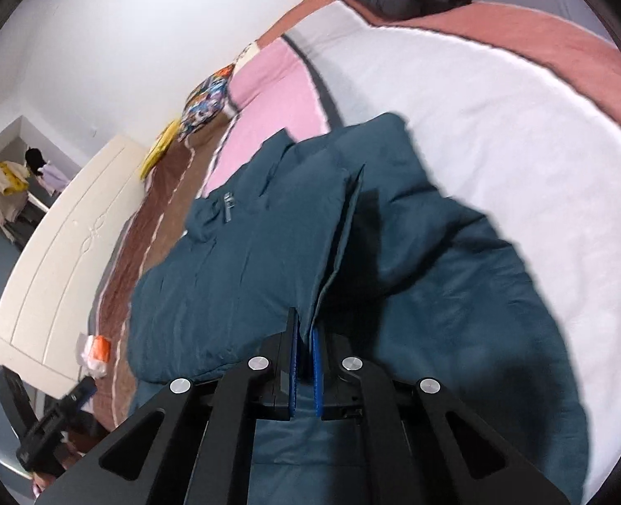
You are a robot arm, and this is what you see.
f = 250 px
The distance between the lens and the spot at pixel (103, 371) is 54 cm.
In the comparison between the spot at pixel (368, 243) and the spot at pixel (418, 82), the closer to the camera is the spot at pixel (368, 243).
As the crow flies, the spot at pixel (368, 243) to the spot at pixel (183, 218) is 61 cm.
